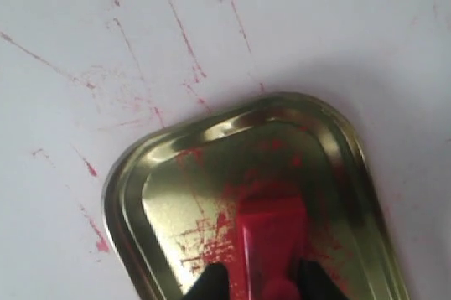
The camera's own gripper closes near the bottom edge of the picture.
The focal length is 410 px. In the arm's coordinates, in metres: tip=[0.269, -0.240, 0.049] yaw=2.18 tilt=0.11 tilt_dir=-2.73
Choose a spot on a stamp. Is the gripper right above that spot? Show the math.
Stamp: pixel (271, 230)
Spot straight below the gripper: (262, 292)
Gap right in the image ≈ 0.003 m
Gap up in the image ≈ 0.016 m
Image right, in the arm's axes = (cos(yaw), sin(yaw)) = (cos(2.18), sin(2.18)) = (-0.572, 0.820)
Image up, in the arm's axes = (-sin(yaw), cos(yaw)) = (-0.820, -0.572)
Move = gap right * image right + gap up * image up = 0.003 * (-0.572, 0.820) + 0.016 * (-0.820, -0.572) = (-0.015, -0.007) m
Goal = tip + move = (0.269, -0.240) + (-0.015, -0.007) = (0.254, -0.247) m
Distance to move = sqrt((-0.015)^2 + (-0.007)^2) = 0.017 m
Lined up (within 0.02 m)? 0.017 < 0.02, so yes
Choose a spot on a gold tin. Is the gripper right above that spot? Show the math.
Gold tin: pixel (124, 209)
Spot straight below the gripper: (262, 292)
Gap right in the image ≈ -0.045 m
Gap up in the image ≈ 0.017 m
Image right, in the arm's axes = (cos(yaw), sin(yaw)) = (cos(2.18), sin(2.18)) = (-0.572, 0.820)
Image up, in the arm's axes = (-sin(yaw), cos(yaw)) = (-0.820, -0.572)
Move = gap right * image right + gap up * image up = -0.045 * (-0.572, 0.820) + 0.017 * (-0.820, -0.572) = (0.012, -0.047) m
Goal = tip + move = (0.269, -0.240) + (0.012, -0.047) = (0.281, -0.287) m
Distance to move = sqrt(0.012^2 + (-0.047)^2) = 0.049 m
Lined up (within 0.02 m)? 0.049 >= 0.02, so no
